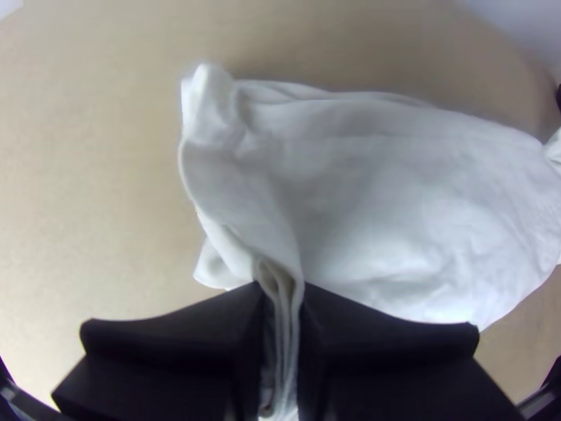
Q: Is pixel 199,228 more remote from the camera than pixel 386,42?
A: nope
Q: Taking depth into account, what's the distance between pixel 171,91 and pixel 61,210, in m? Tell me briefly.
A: Around 0.092 m, point to point.
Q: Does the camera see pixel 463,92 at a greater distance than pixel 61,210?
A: yep
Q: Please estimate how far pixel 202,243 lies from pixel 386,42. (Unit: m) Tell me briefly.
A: About 0.210 m.
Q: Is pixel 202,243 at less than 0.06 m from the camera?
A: nope
